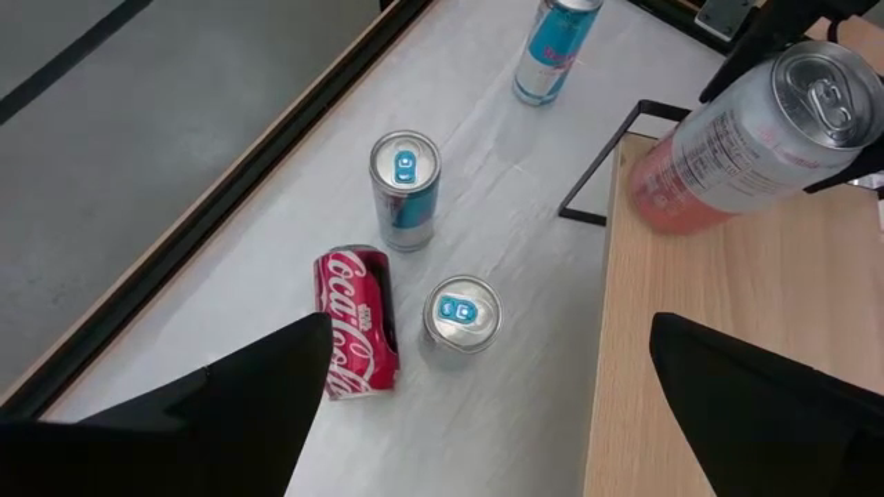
(1) Give me the range from the camera to the silver can seen at (x=406, y=163).
Solution: 322 millimeters
(2) distance left right from fingers to the blue can seen at (x=542, y=78)?
Solution: 88 millimeters to the right
(3) How far above or below the gripper's pointing line is the silver can seen at (x=406, y=163) in the wrist camera image?
Solution: 6 millimeters up
(4) What's the distance between the gripper's fingertips and the red cola can seen at (x=351, y=271)?
Solution: 268 millimeters
